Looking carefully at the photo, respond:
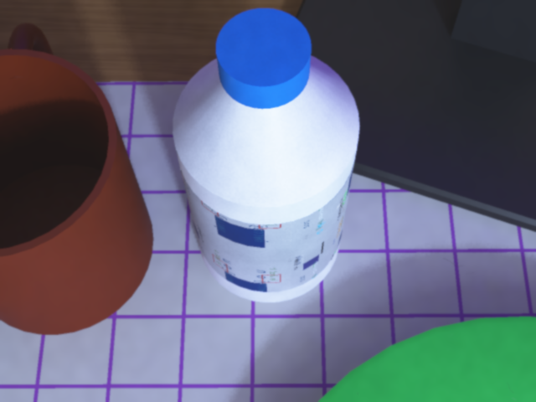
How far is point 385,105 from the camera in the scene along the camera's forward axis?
0.410 meters

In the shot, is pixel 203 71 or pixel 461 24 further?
pixel 461 24

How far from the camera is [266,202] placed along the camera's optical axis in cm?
28.0

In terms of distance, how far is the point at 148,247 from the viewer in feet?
1.241

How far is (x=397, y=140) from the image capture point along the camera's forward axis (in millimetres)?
402

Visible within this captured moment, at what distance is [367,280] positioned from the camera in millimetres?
381

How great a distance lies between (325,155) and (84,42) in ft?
0.705

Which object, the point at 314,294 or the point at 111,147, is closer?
the point at 111,147

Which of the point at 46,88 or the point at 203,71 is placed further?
the point at 46,88

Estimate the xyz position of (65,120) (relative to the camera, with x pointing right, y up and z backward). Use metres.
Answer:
(-0.091, 0.036, -0.363)

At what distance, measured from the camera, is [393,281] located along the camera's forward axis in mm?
380

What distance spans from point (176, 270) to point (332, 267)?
74mm

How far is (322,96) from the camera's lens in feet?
0.905

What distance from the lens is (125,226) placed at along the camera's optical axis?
0.333 m

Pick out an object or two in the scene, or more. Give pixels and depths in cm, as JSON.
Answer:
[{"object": "mug", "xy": [54, 185], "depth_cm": 40.0}]

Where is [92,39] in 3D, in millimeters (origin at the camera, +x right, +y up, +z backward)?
(-96, 89, -443)

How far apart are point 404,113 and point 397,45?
1.64 inches

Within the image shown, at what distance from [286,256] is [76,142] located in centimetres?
12.4
